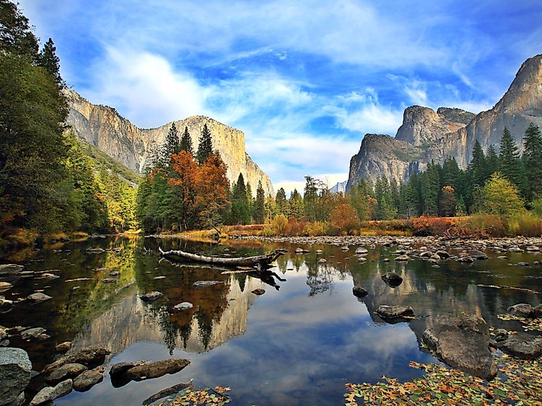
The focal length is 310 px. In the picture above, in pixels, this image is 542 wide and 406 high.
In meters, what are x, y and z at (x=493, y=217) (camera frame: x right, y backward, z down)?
(22.06, -29.59, 1.44)

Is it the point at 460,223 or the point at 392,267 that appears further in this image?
the point at 460,223

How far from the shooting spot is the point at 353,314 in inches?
332

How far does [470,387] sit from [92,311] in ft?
30.0

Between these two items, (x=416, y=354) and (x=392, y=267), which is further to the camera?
(x=392, y=267)

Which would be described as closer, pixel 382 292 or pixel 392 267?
pixel 382 292

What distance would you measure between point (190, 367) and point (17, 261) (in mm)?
19167

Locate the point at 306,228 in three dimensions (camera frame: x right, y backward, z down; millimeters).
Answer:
(5118, -43771, 3728)

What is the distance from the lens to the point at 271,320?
8.22 m

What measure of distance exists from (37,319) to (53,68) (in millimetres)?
31721

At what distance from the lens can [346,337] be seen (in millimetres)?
6779

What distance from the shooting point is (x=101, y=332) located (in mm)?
7375

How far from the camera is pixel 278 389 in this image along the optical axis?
4662 mm

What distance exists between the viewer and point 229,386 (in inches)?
189

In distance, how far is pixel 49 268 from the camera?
54.2 feet

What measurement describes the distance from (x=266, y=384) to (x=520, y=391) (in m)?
3.56

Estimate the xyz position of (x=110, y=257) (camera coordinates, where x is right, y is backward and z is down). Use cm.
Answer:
(-1145, -2246, 394)

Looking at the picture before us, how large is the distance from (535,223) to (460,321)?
28623mm

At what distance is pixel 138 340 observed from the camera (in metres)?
6.89

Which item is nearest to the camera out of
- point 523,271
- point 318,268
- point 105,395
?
point 105,395

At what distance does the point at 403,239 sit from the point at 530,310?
94.8 ft

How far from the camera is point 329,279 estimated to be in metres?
13.6

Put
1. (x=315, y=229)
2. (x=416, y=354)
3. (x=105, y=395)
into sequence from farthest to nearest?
(x=315, y=229) > (x=416, y=354) > (x=105, y=395)
